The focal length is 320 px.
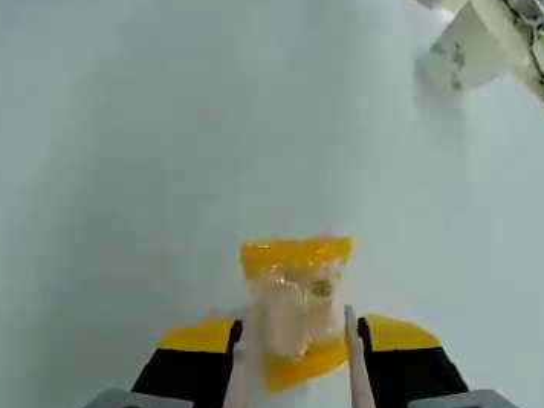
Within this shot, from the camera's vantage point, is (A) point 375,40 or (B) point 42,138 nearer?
(B) point 42,138

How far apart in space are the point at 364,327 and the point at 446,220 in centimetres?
15.3

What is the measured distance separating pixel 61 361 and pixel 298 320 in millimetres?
115

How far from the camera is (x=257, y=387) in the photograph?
14.3 centimetres

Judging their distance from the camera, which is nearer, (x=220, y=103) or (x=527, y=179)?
(x=220, y=103)

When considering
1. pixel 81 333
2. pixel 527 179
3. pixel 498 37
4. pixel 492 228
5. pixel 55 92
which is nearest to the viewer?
pixel 81 333

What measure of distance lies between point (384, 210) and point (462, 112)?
152 millimetres

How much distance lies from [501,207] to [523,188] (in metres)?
0.059

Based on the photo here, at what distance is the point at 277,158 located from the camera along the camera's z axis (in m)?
0.181

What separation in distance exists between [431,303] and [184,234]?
0.158 meters

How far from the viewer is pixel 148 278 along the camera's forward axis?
0.143 meters

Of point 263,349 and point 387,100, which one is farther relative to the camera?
point 387,100

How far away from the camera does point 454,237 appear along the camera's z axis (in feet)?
0.685

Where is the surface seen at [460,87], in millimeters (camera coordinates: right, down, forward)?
(161, -97, 229)

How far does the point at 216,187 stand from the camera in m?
0.166

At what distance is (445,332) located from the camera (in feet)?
0.605

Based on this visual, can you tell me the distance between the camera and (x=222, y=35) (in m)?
0.193

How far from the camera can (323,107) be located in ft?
0.662

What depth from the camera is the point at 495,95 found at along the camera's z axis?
0.295 metres

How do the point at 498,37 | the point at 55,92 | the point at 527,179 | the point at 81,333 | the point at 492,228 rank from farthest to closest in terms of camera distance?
1. the point at 527,179
2. the point at 492,228
3. the point at 498,37
4. the point at 55,92
5. the point at 81,333

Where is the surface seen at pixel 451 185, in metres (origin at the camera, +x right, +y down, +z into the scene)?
(0.138, -0.012, 0.222)

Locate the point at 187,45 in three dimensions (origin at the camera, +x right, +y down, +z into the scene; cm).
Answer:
(-5.6, -9.9, 18.3)

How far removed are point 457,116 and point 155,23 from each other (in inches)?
10.32
